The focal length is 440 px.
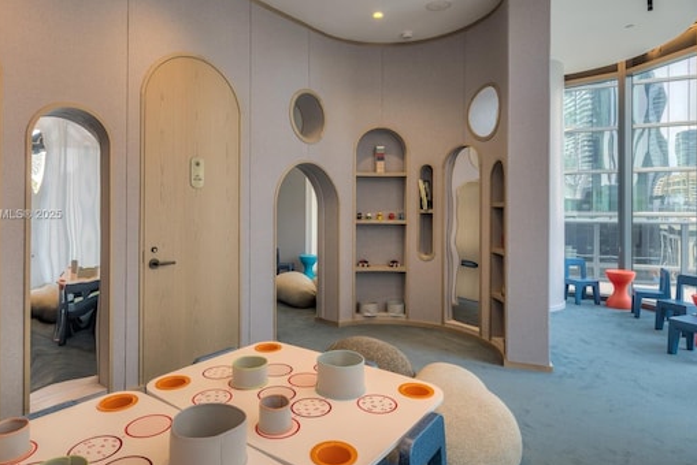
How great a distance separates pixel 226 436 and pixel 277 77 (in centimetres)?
366

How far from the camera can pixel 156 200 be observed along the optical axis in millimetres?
3165

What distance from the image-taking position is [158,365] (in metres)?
3.22

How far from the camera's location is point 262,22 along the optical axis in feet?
12.9

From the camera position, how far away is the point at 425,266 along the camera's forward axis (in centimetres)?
505

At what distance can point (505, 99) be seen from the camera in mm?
3878

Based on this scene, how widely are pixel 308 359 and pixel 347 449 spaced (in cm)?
73

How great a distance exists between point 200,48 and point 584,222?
18.7 feet

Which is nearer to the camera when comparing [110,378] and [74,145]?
[110,378]

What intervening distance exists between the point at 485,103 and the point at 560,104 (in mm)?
1887

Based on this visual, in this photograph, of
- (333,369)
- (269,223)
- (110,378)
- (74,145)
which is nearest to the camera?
(333,369)

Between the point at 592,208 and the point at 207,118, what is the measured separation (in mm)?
5511

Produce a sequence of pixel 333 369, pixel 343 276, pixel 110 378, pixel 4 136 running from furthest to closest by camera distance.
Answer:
1. pixel 343 276
2. pixel 110 378
3. pixel 4 136
4. pixel 333 369

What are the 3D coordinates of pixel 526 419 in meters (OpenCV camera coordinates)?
(1.12, 1.18, 2.94)

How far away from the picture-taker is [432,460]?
152 centimetres

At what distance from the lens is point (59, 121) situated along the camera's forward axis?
3351 millimetres

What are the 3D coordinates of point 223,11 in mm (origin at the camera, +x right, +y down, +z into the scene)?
(-1041, -1845, 3587)

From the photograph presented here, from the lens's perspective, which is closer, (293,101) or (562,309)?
(293,101)

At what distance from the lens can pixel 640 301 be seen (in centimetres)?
554

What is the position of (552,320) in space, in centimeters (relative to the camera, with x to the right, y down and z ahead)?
(239, 103, 541)

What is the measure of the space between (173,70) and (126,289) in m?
1.64

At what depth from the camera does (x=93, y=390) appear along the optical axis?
2929 mm
